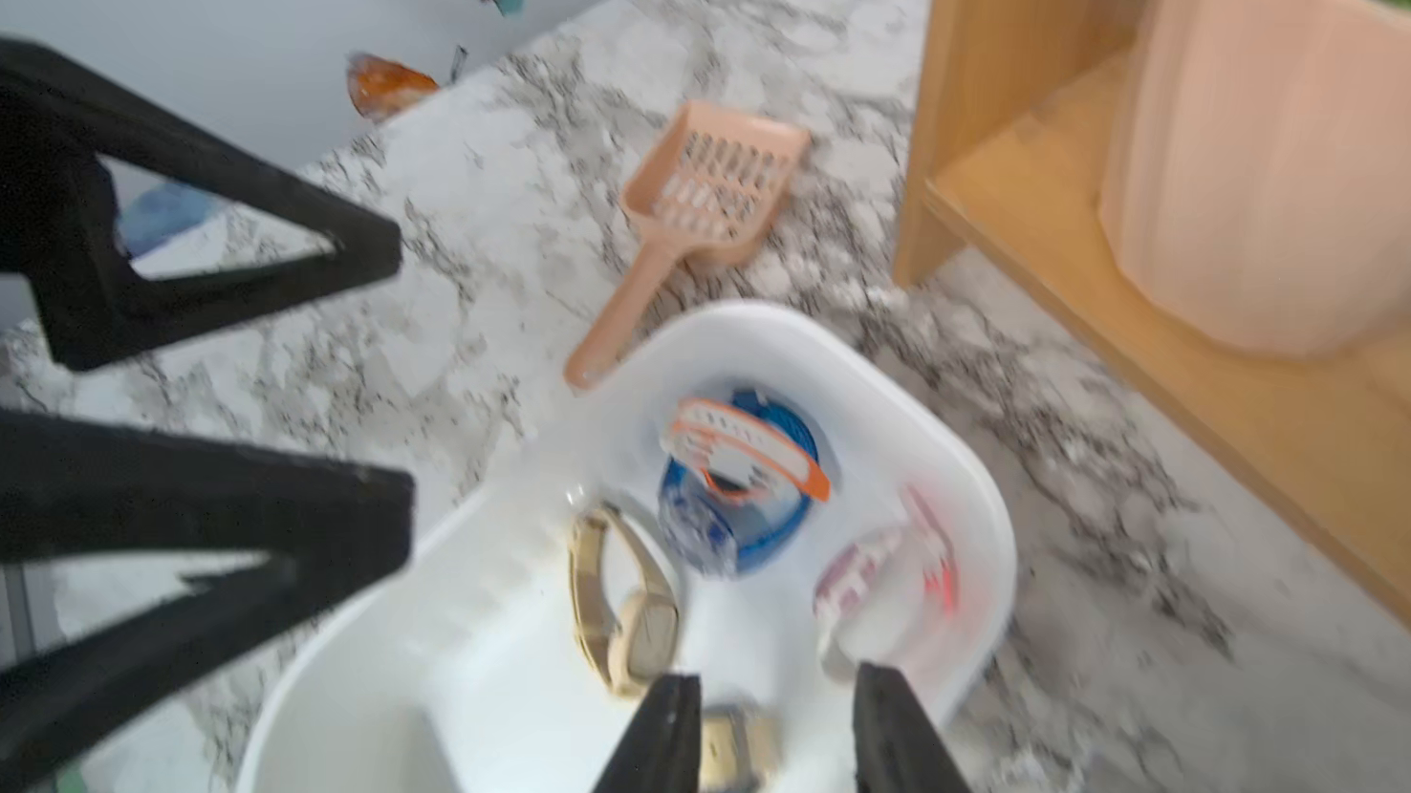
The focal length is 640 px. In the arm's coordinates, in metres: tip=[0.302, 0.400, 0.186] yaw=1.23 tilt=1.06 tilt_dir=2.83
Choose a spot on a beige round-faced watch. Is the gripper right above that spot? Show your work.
Beige round-faced watch: pixel (630, 644)
Where the gripper would land: (786, 775)
Error right in the image ≈ -0.056 m
Error up in the image ≈ 0.038 m
Image right, in the arm's axes = (cos(yaw), sin(yaw)) = (cos(1.23), sin(1.23)) = (0.334, 0.942)
Image up, in the arm's axes = (-sin(yaw), cos(yaw)) = (-0.942, 0.334)
Move = error right × image right + error up × image up = -0.056 × (0.334, 0.942) + 0.038 × (-0.942, 0.334) = (-0.054, -0.040) m
New position = tip + move = (0.302, 0.400) + (-0.054, -0.040) = (0.248, 0.360) m
Distance to move = √((-0.054)² + (-0.040)²) = 0.067 m
Lined up (within 0.02 m)? 0.067 ≥ 0.02, so no
